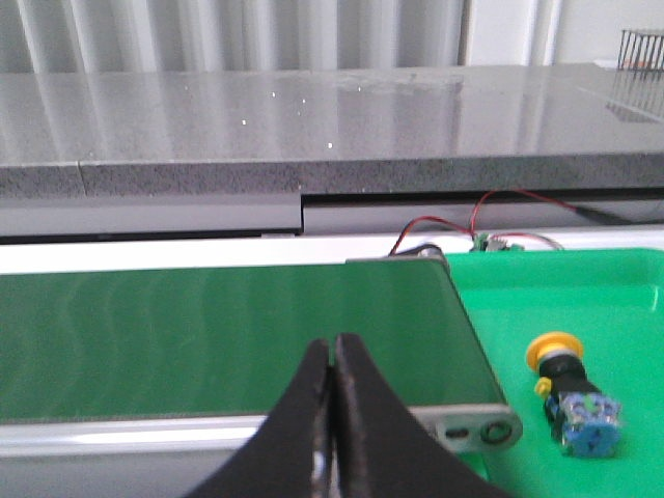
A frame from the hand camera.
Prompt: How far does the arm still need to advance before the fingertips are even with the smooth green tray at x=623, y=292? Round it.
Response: 32 cm

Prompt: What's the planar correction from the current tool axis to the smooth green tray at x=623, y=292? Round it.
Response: Right by 26 cm, down by 14 cm

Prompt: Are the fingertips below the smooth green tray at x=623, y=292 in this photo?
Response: Yes

